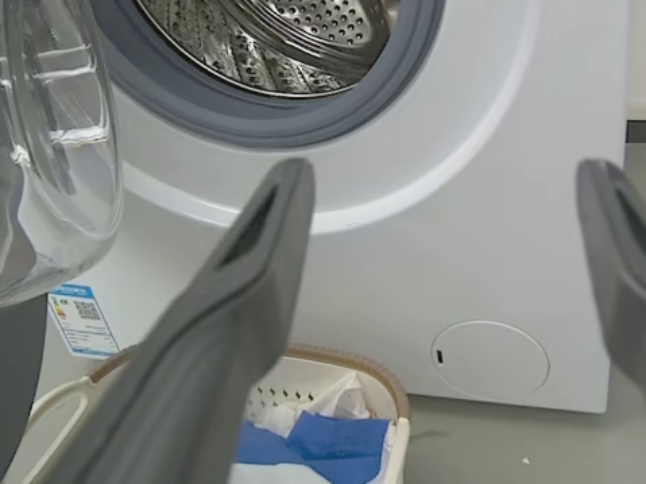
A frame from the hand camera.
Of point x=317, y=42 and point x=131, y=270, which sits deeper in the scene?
point x=317, y=42
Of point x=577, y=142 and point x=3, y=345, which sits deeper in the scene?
point x=577, y=142
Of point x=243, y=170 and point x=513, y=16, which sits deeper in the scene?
point x=243, y=170
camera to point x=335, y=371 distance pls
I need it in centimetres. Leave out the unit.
60.9
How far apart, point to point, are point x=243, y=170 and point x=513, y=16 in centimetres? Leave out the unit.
28.1
